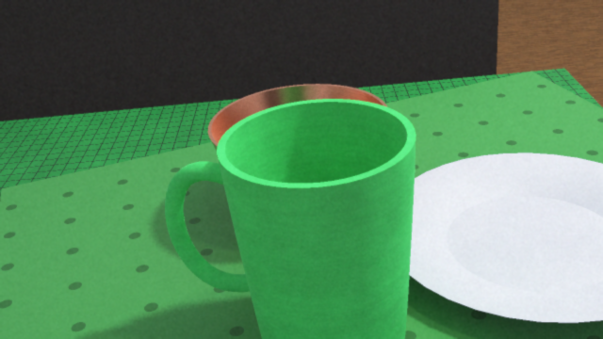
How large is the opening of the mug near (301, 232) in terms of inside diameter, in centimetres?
~8.7 centimetres.
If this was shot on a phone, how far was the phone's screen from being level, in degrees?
~62 deg.
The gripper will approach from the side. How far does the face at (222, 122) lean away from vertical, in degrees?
~16 deg.
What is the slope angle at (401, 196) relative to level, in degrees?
~87 deg.
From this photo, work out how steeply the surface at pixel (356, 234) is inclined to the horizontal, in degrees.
~87 deg.
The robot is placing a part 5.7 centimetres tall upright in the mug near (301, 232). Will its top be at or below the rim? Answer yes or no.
Yes.
